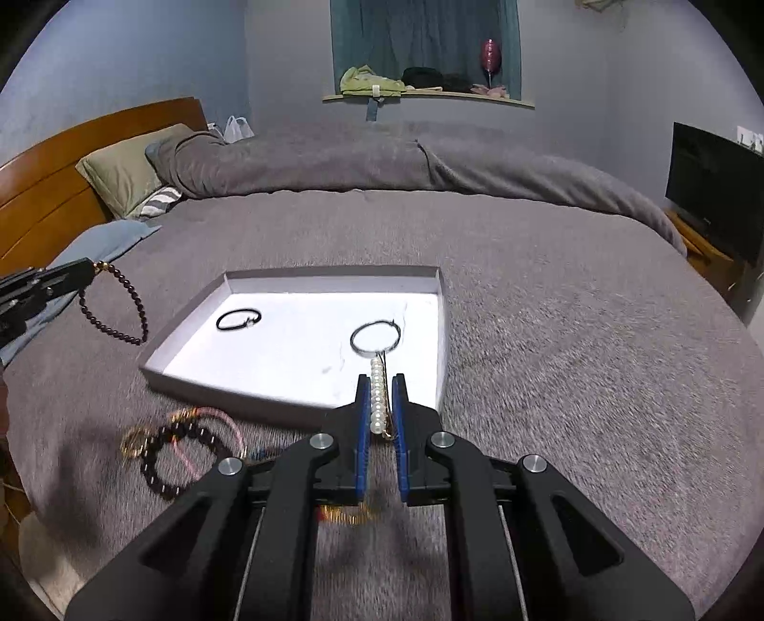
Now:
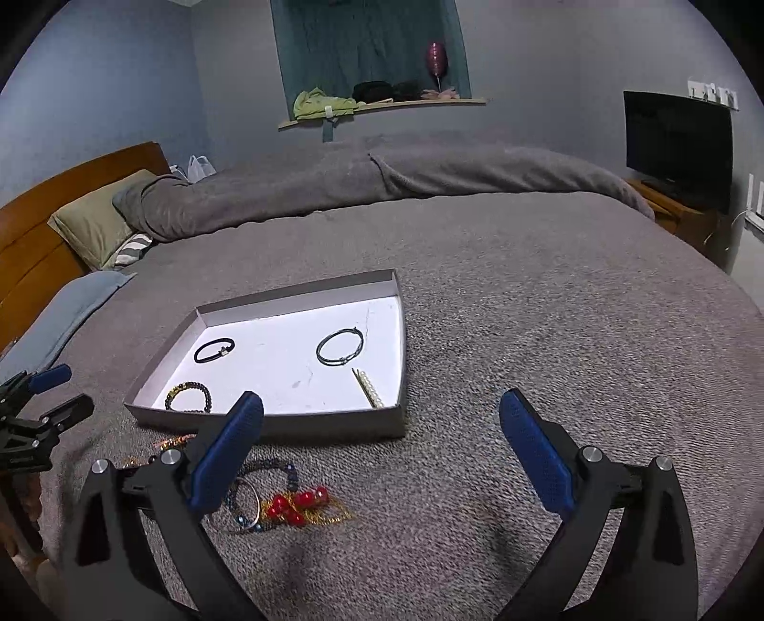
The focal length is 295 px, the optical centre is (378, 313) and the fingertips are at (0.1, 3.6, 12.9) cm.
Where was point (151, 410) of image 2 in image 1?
[165, 376]
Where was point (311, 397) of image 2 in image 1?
[341, 386]
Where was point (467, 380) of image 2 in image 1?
[501, 394]
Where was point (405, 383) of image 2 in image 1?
[443, 387]
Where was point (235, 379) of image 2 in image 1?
[259, 354]
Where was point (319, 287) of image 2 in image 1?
[357, 272]
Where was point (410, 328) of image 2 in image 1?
[449, 330]
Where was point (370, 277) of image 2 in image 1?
[412, 271]
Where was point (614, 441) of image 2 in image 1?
[625, 476]
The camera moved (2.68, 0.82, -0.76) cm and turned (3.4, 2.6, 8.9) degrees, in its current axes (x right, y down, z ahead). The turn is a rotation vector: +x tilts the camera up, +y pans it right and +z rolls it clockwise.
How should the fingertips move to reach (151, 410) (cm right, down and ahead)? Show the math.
Match in image 1: (165, 376)
Lens distortion: too large to triangulate
Depth ≈ 20.3 cm
Right of the camera ≈ -21.3 cm
Down from the camera ≈ 9.1 cm
Offset = (right, down, depth) - fingertips = (-21.3, 9.1, 20.3) - (0.1, 3.6, 12.9) = (-21.4, 5.5, 7.4) cm
Is that point where the fingertips would close? no
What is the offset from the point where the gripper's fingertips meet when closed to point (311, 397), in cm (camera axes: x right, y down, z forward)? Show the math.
Match in image 1: (341, 386)
Lens distortion: too large to triangulate
Depth ≈ 23.9 cm
Right of the camera ≈ -5.7 cm
Down from the camera ≈ 7.2 cm
Offset = (right, down, depth) - fingertips = (-5.7, 7.2, 23.9) - (0.1, 3.6, 12.9) = (-5.8, 3.6, 11.0) cm
Is that point where the fingertips would close? no
